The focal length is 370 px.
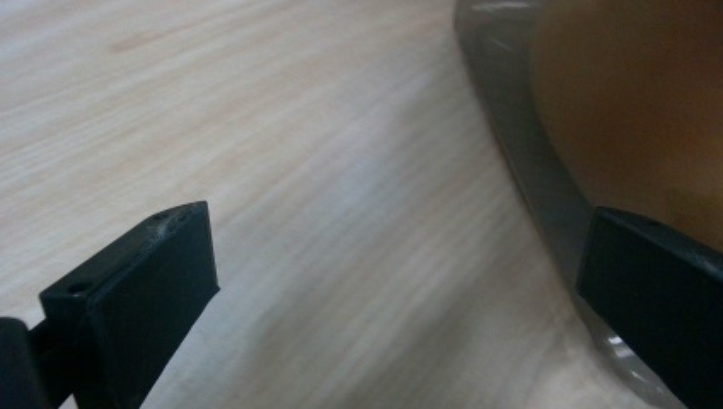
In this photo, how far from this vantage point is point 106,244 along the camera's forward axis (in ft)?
0.420

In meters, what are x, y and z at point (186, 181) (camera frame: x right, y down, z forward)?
(-0.067, -0.009, 0.141)

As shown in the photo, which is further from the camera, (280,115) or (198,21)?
(198,21)

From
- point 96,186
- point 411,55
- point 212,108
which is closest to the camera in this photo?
point 96,186

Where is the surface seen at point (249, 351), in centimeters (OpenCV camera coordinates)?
(-3.5, 4.6, 11.6)

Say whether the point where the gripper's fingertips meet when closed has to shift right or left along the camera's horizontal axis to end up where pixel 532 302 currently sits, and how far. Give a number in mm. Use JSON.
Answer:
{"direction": "right", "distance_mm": 51}

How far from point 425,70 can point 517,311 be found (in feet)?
0.378

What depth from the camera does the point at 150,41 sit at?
0.567ft

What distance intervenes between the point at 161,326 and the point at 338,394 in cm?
6.3

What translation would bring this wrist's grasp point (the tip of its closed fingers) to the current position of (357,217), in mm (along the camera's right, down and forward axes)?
(-11, -3, 26)

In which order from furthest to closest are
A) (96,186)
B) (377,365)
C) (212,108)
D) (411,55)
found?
1. (411,55)
2. (212,108)
3. (96,186)
4. (377,365)

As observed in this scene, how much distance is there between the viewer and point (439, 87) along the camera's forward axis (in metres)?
0.173

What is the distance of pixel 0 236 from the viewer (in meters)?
0.127

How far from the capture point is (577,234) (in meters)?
0.142

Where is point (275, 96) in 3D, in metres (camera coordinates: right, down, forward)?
(-0.038, -0.048, 0.163)

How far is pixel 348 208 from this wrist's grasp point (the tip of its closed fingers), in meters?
0.032

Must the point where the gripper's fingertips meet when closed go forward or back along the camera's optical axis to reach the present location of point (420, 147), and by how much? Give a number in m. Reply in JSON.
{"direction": "forward", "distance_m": 0.043}

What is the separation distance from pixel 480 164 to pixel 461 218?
0.092 feet

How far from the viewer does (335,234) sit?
0.136 meters

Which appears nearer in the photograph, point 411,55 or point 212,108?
point 212,108

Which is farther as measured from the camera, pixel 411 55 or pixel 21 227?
pixel 411 55

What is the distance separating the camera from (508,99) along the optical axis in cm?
17.3

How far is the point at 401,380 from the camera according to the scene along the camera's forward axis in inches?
4.54

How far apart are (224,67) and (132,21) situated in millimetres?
56

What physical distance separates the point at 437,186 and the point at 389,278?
0.142 ft

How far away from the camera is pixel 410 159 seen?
15.4cm

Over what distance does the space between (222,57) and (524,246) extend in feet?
0.510
